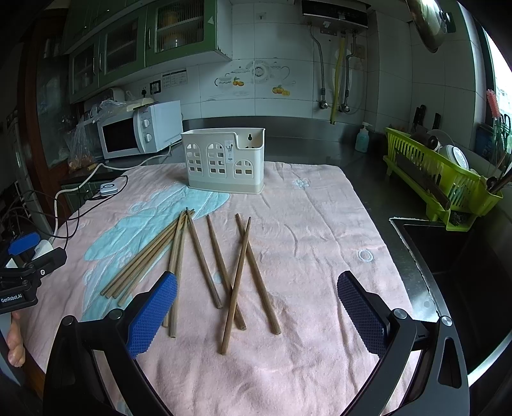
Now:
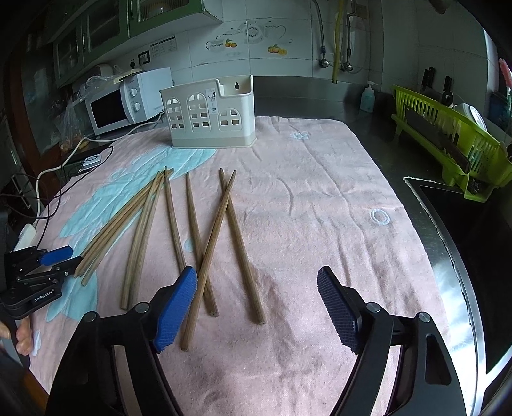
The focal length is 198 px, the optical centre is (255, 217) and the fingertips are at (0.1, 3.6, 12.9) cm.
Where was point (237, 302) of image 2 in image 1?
[259, 319]
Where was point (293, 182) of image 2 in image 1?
[297, 229]
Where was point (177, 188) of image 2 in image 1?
[201, 228]
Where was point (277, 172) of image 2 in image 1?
[284, 220]
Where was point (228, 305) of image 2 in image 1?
[252, 322]
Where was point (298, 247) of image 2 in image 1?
[302, 280]
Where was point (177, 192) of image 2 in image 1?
[201, 232]
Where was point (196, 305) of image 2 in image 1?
[230, 322]
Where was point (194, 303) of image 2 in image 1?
[228, 321]
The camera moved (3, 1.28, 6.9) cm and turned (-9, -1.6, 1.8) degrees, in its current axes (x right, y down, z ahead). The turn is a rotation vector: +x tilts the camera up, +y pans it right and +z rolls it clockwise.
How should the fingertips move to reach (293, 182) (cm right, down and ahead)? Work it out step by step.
Same point in image 1: (297, 229)
Lens distortion: small
Corrected for the turn = (297, 229) rotated by (9, 1.6, -1.8) degrees = (303, 196)
Parallax in y = 196 - 182 = 14 px
Pixels from centre = 196 - 217 = -21 px
Depth = (focal length * move down - pixels from centre * move ahead) / parallax = (198 * 1.28 - (-21) * 6.9) / 14 = (253.44 - (-144.9)) / 14 = 398.34 / 14 = 28.5 cm
Right of the camera ≈ 5.6 cm
Down from the camera ≈ -5.1 cm
Offset = (right, down, depth) - fingertips = (5.6, -5.1, 28.5) - (0.1, 3.6, 12.9) = (5.5, -8.7, 15.6) cm
Between the fingers? no
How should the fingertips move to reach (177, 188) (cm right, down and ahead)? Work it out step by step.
Same point in image 1: (201, 228)
Lens distortion: too large to triangulate
Depth ≈ 28.6 cm
Right of the camera ≈ -12.1 cm
Down from the camera ≈ -4.6 cm
Offset = (right, down, depth) - fingertips = (-12.1, -4.6, 28.6) - (0.1, 3.6, 12.9) = (-12.2, -8.2, 15.7) cm
Between the fingers? no
